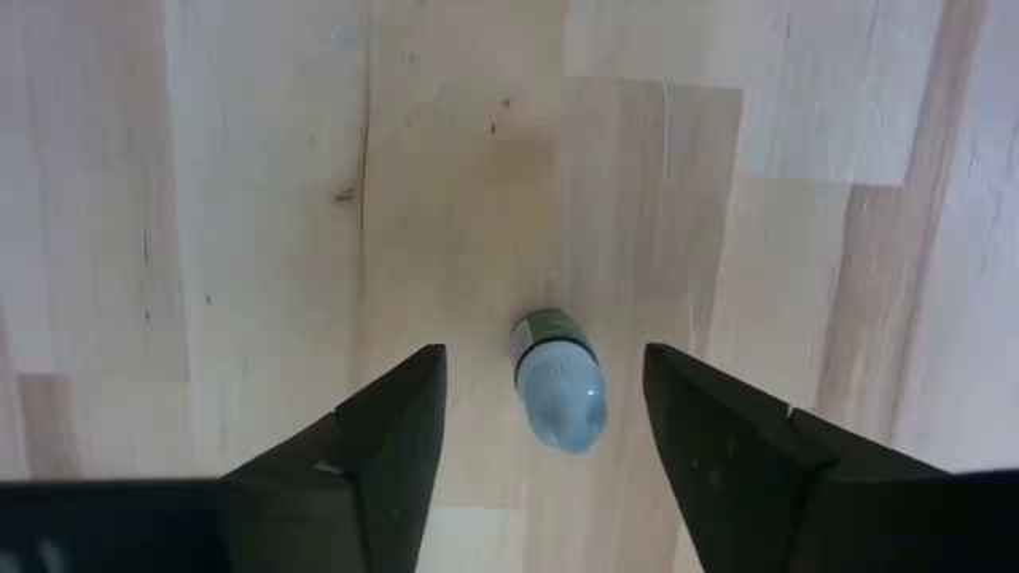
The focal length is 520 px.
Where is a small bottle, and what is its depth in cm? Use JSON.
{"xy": [561, 379], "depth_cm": 9.7}
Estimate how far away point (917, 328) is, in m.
0.136
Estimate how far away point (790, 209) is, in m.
0.128
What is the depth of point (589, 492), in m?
0.144
